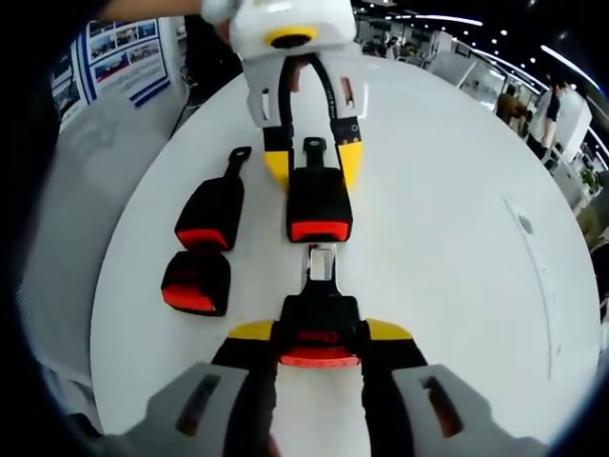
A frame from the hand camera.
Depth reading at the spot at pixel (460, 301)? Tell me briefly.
Around 0.138 m.
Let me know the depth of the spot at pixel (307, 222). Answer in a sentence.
That's 0.148 m.
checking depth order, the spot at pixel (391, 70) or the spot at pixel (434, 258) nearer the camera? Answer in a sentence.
The spot at pixel (434, 258) is nearer.
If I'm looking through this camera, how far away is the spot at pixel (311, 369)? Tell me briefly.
Approximately 0.117 m.
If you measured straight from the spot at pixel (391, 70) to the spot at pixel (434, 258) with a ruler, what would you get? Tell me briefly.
Straight line: 0.952 m.
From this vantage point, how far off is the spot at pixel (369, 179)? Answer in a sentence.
It's roughly 0.214 m from the lens.
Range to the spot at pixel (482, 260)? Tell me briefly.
Roughly 0.158 m.
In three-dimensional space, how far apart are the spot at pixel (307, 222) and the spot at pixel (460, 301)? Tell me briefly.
About 0.154 m.
